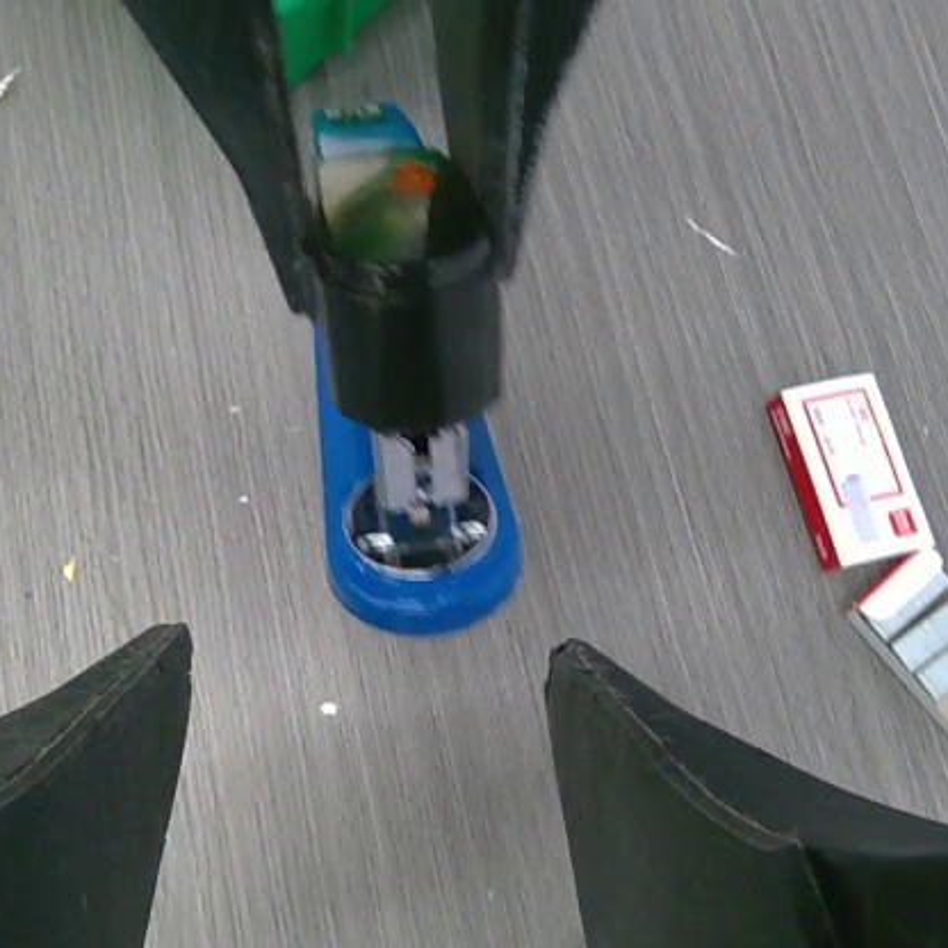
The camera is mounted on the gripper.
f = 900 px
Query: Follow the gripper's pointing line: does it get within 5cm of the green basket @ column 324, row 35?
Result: yes
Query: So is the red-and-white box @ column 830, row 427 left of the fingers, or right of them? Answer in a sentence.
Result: The red-and-white box @ column 830, row 427 is positioned to the gripper's right.
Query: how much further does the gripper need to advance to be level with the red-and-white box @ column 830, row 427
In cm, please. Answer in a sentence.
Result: The axial distance from the jaws to the red-and-white box @ column 830, row 427 is 16.3cm.
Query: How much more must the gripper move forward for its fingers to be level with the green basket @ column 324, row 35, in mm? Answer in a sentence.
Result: Along the tool axis, the green basket @ column 324, row 35 sits beyond the tool tip by 285mm.
